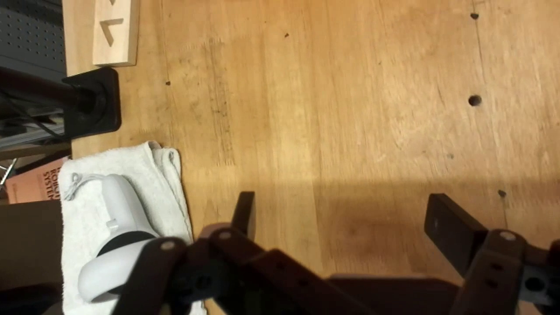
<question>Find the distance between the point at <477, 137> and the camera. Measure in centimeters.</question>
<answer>26.5 cm</answer>
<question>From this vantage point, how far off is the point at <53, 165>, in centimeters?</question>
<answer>87.1 cm</answer>
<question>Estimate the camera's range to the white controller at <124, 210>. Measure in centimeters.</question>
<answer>33.4 cm</answer>
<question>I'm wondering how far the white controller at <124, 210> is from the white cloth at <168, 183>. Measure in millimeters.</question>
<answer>51 mm</answer>
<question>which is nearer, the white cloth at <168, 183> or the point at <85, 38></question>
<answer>The white cloth at <168, 183></answer>
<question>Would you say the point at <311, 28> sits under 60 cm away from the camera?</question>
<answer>Yes</answer>
